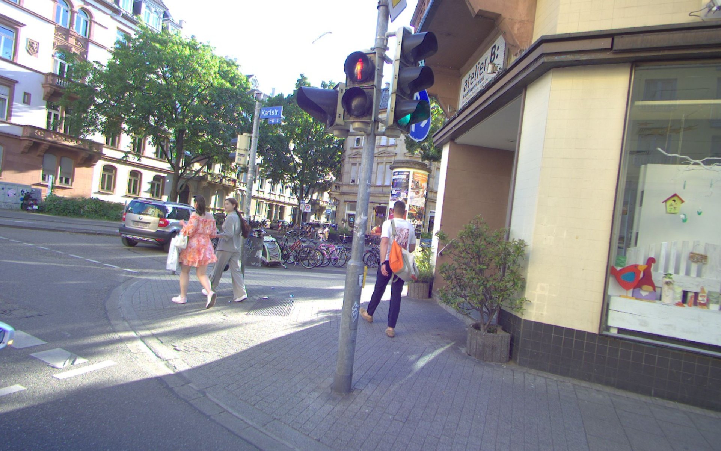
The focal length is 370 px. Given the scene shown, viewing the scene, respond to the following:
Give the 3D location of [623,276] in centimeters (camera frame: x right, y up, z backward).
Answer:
(276, -42, -392)

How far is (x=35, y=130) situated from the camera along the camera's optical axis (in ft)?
87.8

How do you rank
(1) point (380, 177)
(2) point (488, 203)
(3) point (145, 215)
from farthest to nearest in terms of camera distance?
(1) point (380, 177) > (3) point (145, 215) > (2) point (488, 203)

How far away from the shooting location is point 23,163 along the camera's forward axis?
27.1m

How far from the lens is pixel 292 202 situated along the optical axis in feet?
193

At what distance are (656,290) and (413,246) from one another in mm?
2753

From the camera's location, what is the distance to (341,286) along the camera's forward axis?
28.8 feet

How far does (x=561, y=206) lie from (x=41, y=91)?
36.5 m

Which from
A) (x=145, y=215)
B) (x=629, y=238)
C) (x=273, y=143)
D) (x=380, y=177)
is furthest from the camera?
(x=380, y=177)

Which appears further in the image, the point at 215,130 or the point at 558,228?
the point at 215,130

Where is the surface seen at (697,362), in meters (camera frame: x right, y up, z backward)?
(3.17, -1.15, -3.50)

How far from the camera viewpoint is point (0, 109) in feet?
85.6

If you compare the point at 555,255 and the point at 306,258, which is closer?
the point at 555,255

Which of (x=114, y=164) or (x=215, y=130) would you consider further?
(x=114, y=164)

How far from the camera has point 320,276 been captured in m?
10.6

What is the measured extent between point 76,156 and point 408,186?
30.1m

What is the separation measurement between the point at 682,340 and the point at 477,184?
176 inches

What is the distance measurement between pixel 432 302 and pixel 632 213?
3.57 meters

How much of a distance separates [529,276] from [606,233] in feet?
2.85

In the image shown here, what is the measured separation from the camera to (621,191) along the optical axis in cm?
374

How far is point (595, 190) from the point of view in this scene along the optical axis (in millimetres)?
3912

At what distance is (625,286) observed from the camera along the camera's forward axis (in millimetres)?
3912

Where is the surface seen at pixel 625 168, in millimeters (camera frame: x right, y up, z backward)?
(2674, 657, -3768)
